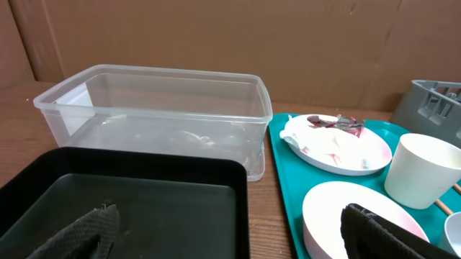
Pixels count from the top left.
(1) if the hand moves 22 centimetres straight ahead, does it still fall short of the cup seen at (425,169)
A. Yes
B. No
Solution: B. No
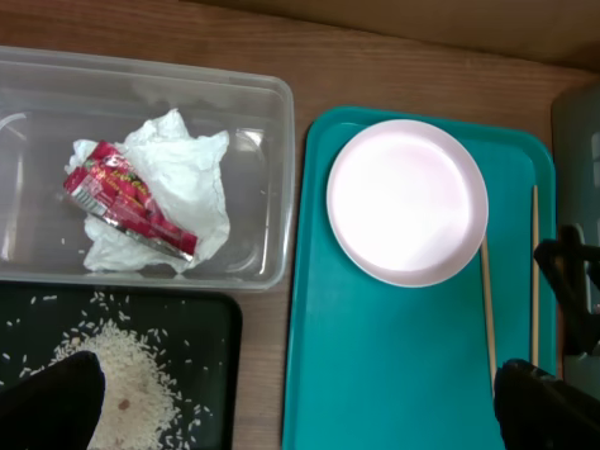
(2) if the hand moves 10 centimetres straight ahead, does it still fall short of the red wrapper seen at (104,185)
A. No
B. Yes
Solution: B. Yes
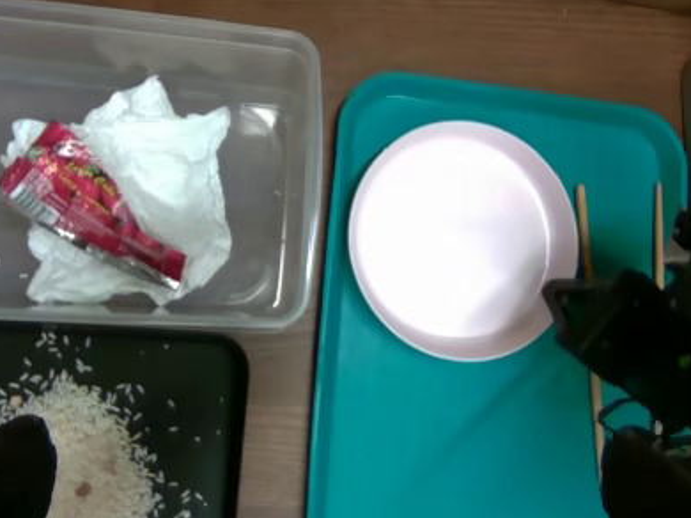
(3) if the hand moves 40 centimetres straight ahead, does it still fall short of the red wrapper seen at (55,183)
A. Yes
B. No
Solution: B. No
